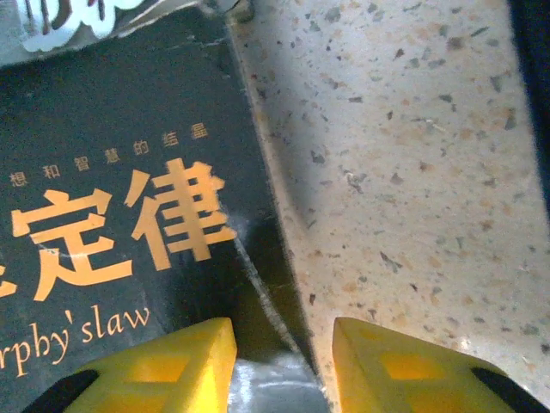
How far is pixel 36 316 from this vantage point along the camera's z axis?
0.347ft

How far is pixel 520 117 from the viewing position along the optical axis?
2.89 inches

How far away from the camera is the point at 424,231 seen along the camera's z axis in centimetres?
8.6

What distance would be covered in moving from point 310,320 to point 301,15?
8.5 cm

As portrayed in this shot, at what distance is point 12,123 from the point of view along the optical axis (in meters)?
0.097

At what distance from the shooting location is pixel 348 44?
82mm

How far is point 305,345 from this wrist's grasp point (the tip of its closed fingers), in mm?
12

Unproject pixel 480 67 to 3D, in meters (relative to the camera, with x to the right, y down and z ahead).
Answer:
(0.045, -0.031, 0.074)

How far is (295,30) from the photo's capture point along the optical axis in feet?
0.279

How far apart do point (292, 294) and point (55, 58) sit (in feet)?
0.314

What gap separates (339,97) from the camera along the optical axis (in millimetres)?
85

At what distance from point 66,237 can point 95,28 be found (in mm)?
60

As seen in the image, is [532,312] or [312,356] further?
[312,356]

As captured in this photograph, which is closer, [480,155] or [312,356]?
[480,155]

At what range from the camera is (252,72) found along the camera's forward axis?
0.091 metres

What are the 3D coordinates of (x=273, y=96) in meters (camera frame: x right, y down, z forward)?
(-0.001, -0.031, 0.091)

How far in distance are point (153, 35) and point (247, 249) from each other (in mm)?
63

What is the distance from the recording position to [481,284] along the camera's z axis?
8.4 cm

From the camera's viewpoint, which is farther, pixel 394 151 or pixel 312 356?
pixel 312 356

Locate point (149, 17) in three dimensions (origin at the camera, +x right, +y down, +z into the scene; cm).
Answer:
(-3.4, -5.1, 8.9)

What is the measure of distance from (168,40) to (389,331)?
0.093 meters

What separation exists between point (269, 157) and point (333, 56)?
0.031m

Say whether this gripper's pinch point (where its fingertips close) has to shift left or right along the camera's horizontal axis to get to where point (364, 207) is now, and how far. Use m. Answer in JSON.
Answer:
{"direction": "right", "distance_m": 0.022}

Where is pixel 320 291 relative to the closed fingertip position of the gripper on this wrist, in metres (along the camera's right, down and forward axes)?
(0.012, -0.011, 0.007)
